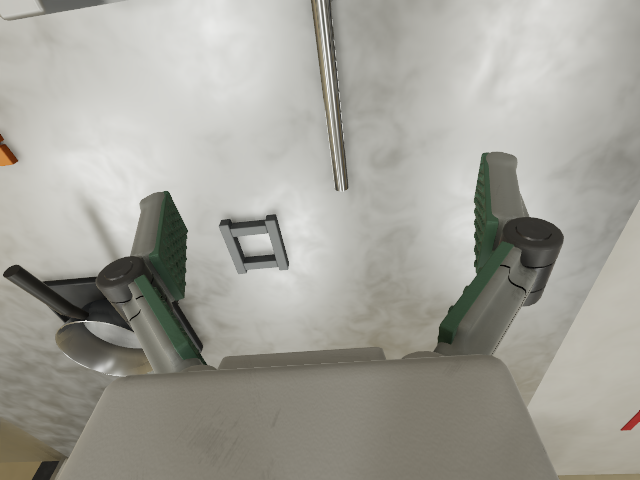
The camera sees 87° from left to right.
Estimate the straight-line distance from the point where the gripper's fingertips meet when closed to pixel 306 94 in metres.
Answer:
0.288

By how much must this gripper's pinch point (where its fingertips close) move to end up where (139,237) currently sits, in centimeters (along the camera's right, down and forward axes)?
(-7.0, 2.0, -2.8)

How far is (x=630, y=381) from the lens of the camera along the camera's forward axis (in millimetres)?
2471

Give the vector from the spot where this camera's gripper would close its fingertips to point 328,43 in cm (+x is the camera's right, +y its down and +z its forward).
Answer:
(0.8, -18.4, 19.3)

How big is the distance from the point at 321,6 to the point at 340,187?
205 mm

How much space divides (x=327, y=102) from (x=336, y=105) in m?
0.011

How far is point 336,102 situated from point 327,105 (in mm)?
11

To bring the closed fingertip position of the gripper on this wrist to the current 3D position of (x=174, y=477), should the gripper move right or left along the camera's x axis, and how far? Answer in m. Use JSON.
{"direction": "left", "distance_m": 0.023}

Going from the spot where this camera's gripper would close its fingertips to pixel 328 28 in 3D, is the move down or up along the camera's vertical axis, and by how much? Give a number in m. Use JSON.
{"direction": "up", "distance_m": 0.194}

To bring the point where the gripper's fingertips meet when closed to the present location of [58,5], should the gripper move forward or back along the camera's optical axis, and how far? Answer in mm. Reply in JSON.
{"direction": "forward", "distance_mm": 91}

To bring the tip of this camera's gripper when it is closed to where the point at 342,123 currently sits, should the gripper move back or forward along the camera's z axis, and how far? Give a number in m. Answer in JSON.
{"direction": "forward", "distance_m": 0.257}

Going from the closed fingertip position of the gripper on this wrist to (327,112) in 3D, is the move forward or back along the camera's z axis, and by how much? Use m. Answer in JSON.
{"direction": "forward", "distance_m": 0.240}

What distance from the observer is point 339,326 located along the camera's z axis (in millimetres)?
686

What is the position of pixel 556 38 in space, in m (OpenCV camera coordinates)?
(0.253, -0.216, 0.359)

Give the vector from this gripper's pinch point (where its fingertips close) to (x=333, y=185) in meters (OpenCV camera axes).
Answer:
(0.019, -0.056, 0.321)

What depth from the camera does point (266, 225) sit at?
503mm

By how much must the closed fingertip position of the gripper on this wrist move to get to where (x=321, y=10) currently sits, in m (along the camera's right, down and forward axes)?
(0.001, -0.206, 0.175)

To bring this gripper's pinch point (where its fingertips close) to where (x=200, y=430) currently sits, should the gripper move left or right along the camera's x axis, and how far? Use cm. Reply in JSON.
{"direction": "left", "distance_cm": 2.0}

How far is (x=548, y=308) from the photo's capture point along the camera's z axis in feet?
2.091

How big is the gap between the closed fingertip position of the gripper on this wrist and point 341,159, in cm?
28.9
